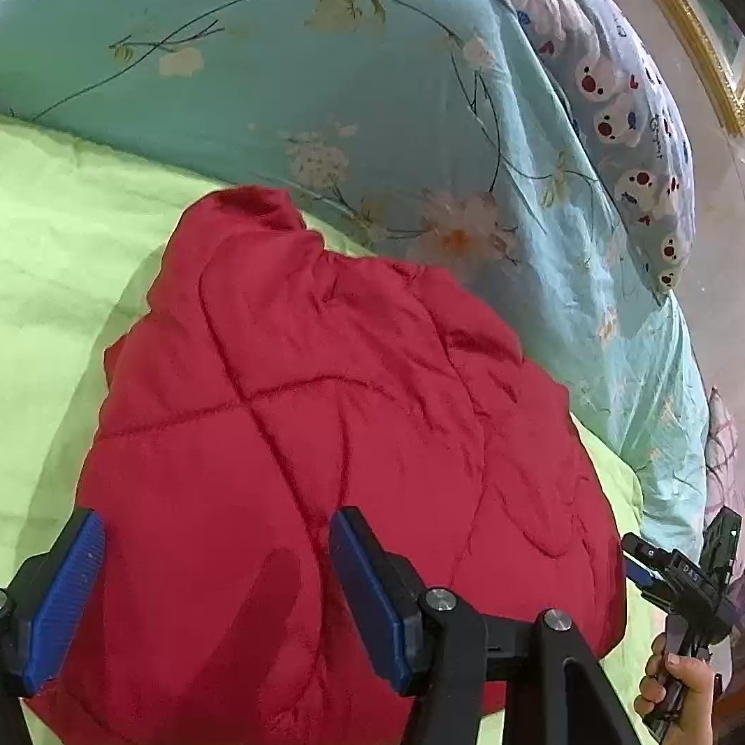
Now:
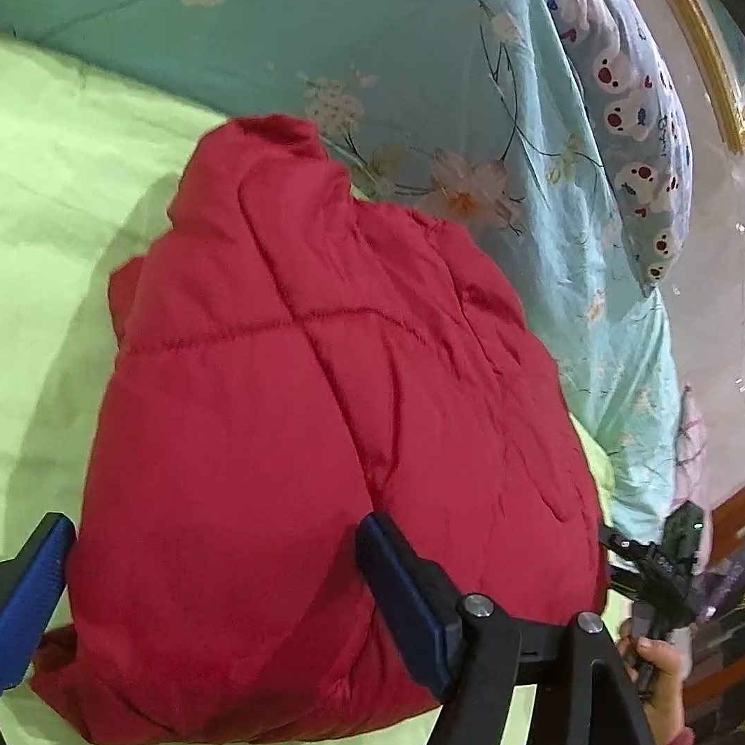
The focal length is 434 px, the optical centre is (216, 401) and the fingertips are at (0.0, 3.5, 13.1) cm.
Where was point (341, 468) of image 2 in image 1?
[285, 530]
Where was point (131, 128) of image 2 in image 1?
[124, 203]
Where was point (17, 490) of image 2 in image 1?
[25, 544]
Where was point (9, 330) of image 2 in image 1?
[17, 406]
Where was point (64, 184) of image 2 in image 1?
[61, 267]
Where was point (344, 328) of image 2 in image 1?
[293, 401]
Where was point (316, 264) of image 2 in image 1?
[268, 342]
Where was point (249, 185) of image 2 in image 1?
[211, 269]
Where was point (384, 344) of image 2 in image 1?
[337, 410]
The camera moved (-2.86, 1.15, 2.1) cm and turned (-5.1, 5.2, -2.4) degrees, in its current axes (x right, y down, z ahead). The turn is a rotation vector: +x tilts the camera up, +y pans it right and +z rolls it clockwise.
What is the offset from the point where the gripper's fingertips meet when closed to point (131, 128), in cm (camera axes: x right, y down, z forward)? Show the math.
In image 1: (124, 203)
Lens distortion: too large to triangulate
Depth by eye ≈ 25.4 cm
Right of the camera ≈ -5.9 cm
Down from the camera ≈ -19.0 cm
Offset = (right, down, depth) − fingertips = (-5.9, -19.0, 25.4) − (0.0, 3.5, 13.1) = (-5.9, -22.5, 12.3) cm
Between the fingers? no
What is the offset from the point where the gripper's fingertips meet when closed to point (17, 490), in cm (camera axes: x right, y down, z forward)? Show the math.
In image 1: (25, 544)
Lens distortion: too large to triangulate
Depth by eye ≈ 15.0 cm
Right of the camera ≈ -7.5 cm
Down from the camera ≈ 3.4 cm
Offset = (right, down, depth) − fingertips = (-7.5, 3.4, 15.0) − (0.0, 3.5, 13.1) = (-7.5, -0.1, 1.9) cm
Between the fingers? no
